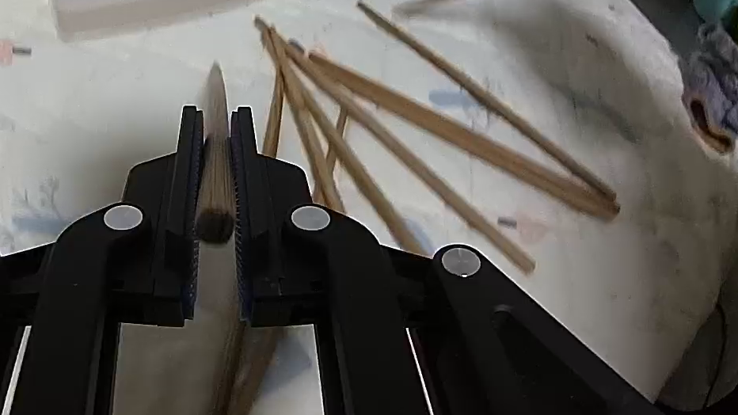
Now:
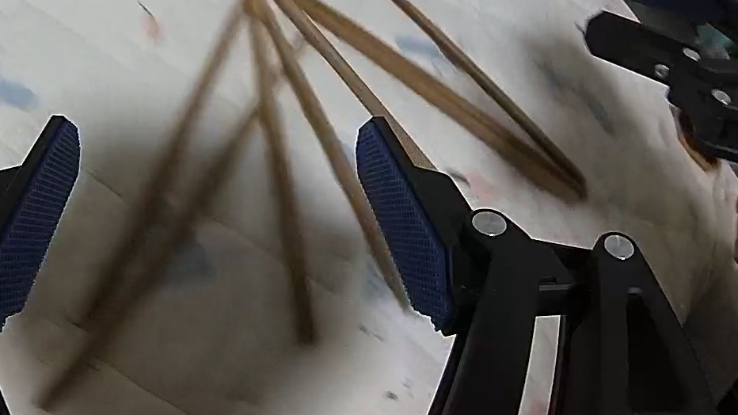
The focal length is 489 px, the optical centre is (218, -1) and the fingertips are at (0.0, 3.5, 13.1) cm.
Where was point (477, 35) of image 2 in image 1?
[499, 70]
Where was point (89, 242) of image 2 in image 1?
[195, 361]
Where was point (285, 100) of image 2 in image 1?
[341, 183]
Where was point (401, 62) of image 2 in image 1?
[438, 119]
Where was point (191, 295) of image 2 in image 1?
[298, 387]
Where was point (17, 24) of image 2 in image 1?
[56, 147]
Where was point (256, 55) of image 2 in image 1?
[306, 143]
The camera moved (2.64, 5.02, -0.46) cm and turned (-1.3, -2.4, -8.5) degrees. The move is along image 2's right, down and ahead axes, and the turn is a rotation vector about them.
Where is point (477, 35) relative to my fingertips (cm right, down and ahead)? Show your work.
In image 1: (499, 70)
Lens distortion: too large to triangulate
Depth by eye: about 30.5 cm
Right of the camera: about 18.1 cm
Down from the camera: about 2.5 cm
From the fingertips = (right, down, depth) - fingertips = (18.1, 2.5, 30.5) - (0.0, 3.5, 13.1) = (18.1, -1.0, 17.4) cm
Would the fingertips close on that exact spot? no
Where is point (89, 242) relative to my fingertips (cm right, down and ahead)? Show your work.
In image 1: (195, 361)
Lens distortion: too large to triangulate
Depth by eye: about 17.3 cm
Right of the camera: about -5.1 cm
Down from the camera: about 9.7 cm
From the fingertips = (right, down, depth) - fingertips = (-5.1, 9.7, 17.3) - (0.0, 3.5, 13.1) = (-5.1, 6.2, 4.2) cm
Would the fingertips close on that exact spot? no
